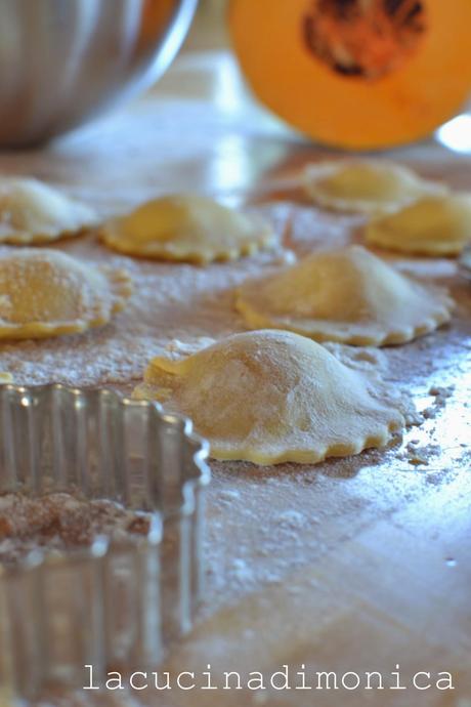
The uncooked ravioli seen at (274, 400) is how far from the camera? A rough figure will do. -> 34 centimeters
Please compute the straight-line distance between the uncooked ravioli seen at (274, 400) and the point at (116, 553). A rough figure will do. -> 9 centimeters
From this vantage point, how far off is the point at (339, 474)? A rough figure will do. -> 33 centimeters
Of the point at (116, 553) and the point at (292, 459), which lies nearer to the camera? -> the point at (116, 553)
Compute the depth of the point at (151, 312) in camera coordinates. A rough figure will do. -> 42 centimeters
